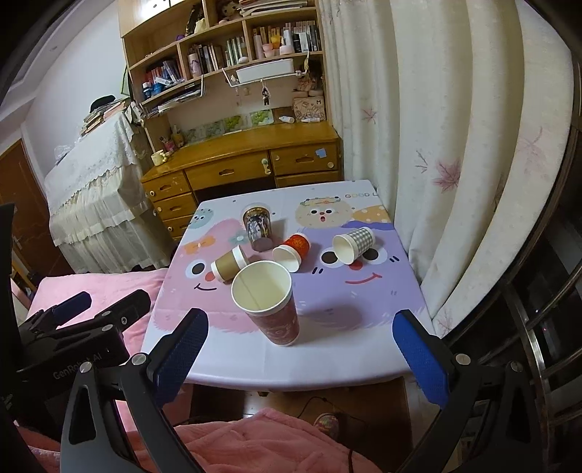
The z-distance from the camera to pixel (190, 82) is 42.1 in.
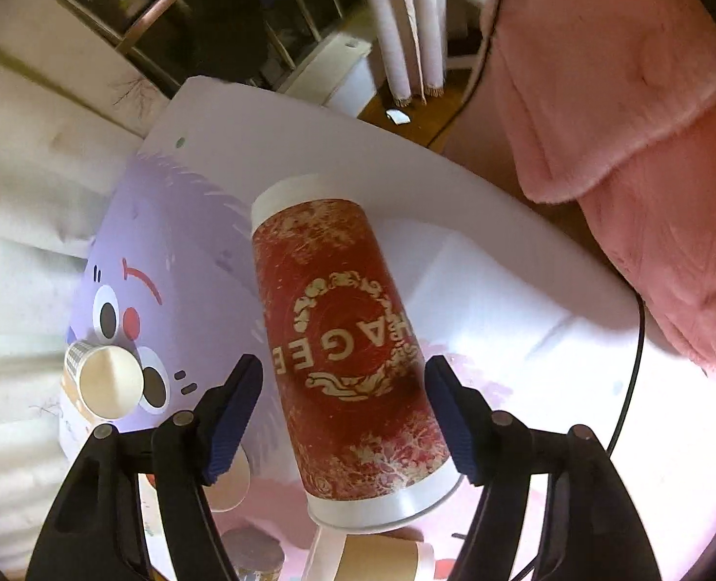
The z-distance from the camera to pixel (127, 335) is 11.2 in.
